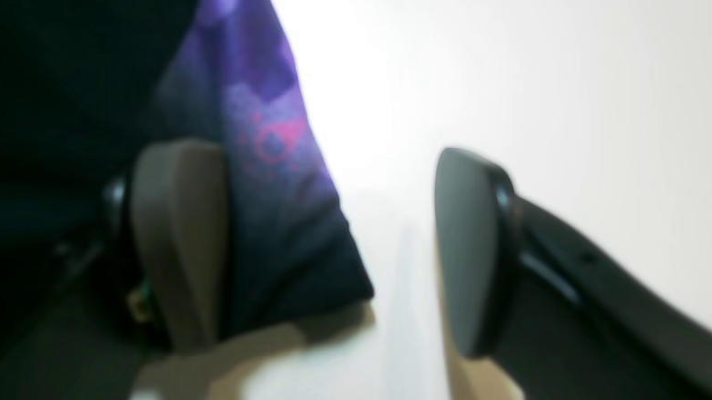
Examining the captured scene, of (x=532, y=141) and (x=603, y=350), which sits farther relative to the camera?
(x=532, y=141)

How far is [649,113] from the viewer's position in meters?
0.139

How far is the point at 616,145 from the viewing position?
135 millimetres

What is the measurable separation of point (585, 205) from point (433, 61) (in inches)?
2.18

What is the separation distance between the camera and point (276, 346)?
0.374 ft

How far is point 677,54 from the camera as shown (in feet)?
0.478

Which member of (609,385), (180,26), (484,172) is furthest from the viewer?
(180,26)

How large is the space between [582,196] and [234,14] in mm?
98

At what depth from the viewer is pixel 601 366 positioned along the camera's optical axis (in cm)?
6.5

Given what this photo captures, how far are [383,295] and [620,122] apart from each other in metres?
0.079

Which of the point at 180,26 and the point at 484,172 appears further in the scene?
the point at 180,26

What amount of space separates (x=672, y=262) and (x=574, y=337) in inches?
2.90

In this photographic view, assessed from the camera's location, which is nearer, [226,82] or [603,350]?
[603,350]

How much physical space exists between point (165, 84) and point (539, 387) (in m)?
0.102

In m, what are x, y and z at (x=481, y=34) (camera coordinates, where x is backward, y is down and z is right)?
(-0.144, -0.047, 0.035)

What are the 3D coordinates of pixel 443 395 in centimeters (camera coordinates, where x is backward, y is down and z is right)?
(-11.4, 4.5, 2.0)

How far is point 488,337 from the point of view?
0.296 ft

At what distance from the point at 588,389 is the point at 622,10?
0.401 feet

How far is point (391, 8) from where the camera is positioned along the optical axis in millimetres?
145

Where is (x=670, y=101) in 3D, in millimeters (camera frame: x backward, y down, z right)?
(-141, -27, 86)

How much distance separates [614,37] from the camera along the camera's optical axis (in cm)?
14.6

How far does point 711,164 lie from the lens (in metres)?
0.136

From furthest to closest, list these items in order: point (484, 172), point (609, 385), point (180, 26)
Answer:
1. point (180, 26)
2. point (484, 172)
3. point (609, 385)
